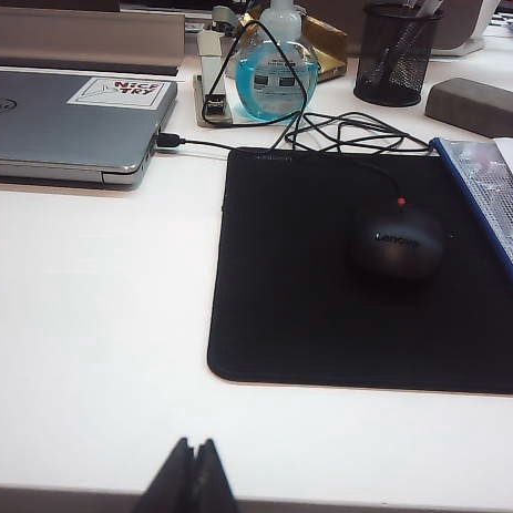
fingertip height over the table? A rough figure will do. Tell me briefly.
To bring its tips level with the table, the hand must descend 12 cm.
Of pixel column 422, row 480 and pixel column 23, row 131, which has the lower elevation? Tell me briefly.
Of pixel column 422, row 480 and pixel column 23, row 131, pixel column 422, row 480 is lower.
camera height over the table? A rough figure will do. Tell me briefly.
The camera is 21 cm above the table.
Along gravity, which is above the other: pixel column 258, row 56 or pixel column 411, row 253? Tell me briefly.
Of pixel column 258, row 56 and pixel column 411, row 253, pixel column 258, row 56 is higher.
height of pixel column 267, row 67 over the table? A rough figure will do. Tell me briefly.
Measured up from the table, pixel column 267, row 67 is at 6 cm.
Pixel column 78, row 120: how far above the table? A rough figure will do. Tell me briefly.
Pixel column 78, row 120 is 2 cm above the table.
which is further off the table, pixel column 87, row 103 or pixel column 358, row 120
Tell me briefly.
Of pixel column 87, row 103 and pixel column 358, row 120, pixel column 87, row 103 is higher.
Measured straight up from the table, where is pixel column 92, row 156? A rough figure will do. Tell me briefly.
Relative to the table, the height of pixel column 92, row 156 is 2 cm.
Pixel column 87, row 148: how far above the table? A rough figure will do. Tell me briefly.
Relative to the table, the height of pixel column 87, row 148 is 2 cm.
